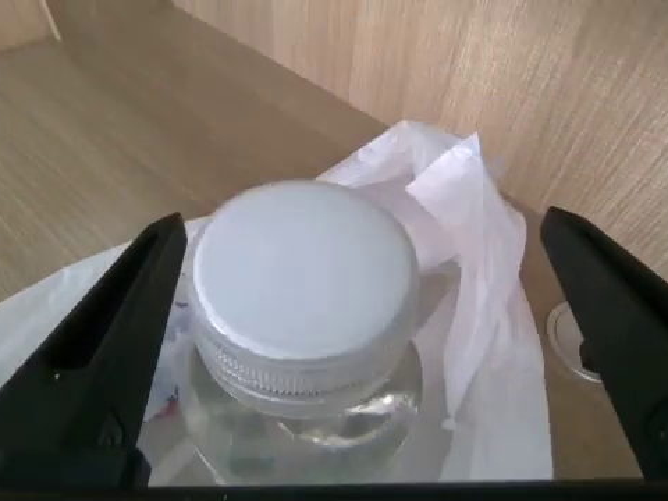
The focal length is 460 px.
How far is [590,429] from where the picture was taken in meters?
0.25

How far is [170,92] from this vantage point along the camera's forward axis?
402mm

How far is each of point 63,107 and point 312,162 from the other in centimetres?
22.0

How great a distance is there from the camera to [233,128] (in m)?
0.38

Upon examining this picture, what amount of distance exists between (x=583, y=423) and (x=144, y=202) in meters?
0.31

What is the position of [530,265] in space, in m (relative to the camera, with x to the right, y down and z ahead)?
(0.133, 0.010, 0.308)

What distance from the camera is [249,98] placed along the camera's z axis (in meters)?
0.40

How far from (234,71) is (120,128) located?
0.400 ft

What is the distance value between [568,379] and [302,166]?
0.23m

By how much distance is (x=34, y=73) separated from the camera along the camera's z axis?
0.41 meters

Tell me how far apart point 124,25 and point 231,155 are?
244 millimetres

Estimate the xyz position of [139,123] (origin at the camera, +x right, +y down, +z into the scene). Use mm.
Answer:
(-161, -106, 372)

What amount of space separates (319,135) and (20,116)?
247mm

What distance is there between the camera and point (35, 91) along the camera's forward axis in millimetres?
388

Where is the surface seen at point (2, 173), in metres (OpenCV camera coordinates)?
(-0.242, -0.056, 0.324)

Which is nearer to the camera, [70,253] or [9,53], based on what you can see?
[70,253]

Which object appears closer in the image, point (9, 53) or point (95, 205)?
point (95, 205)

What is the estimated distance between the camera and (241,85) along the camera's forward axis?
413 millimetres

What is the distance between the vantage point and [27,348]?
17.5 centimetres

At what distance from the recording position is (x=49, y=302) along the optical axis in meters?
0.18
